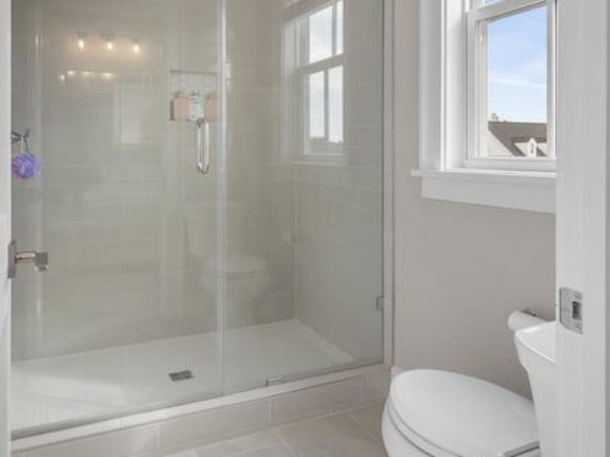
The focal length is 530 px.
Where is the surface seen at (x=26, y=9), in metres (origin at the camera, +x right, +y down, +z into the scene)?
(-1.18, -0.93, 2.29)

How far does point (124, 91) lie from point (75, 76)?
213 millimetres

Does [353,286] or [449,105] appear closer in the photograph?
[449,105]

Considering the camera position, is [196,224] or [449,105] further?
[196,224]

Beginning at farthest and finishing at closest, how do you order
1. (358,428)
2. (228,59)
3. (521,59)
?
(228,59) → (358,428) → (521,59)

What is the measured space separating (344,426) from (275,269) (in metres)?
0.87

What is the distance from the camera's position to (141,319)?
8.64 feet

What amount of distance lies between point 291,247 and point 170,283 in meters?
0.63

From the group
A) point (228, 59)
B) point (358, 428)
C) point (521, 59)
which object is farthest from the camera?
point (228, 59)

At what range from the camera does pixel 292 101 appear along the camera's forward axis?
2.62 metres

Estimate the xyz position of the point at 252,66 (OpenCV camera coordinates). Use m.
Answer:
(-0.25, -0.78, 2.57)

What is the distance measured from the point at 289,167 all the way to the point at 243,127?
297 millimetres

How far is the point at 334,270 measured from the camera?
2644mm

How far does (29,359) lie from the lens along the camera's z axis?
2.37 meters

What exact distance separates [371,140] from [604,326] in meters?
1.90

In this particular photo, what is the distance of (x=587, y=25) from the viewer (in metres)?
0.65

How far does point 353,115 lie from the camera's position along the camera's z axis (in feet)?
8.23

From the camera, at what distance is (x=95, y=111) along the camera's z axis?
249 centimetres

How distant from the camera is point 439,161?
6.72 ft

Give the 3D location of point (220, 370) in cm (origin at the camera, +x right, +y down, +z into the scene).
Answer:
(-37, 63, 237)

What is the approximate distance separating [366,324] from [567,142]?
1.91m

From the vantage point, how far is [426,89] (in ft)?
6.74
